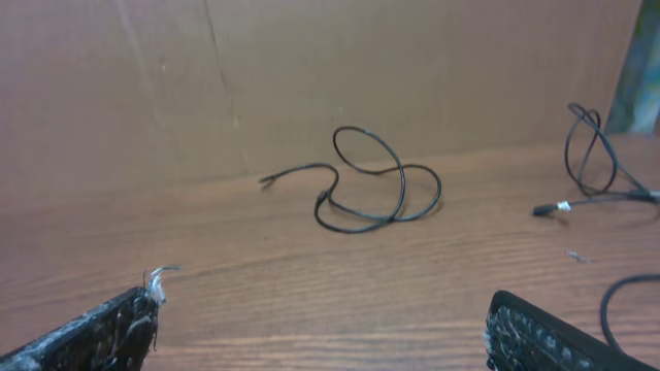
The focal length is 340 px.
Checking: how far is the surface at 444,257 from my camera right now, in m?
0.370m

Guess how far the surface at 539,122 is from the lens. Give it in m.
0.585m

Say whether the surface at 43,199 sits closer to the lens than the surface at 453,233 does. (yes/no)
no

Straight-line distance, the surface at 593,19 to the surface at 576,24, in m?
0.023m

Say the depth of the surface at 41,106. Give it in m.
0.602m

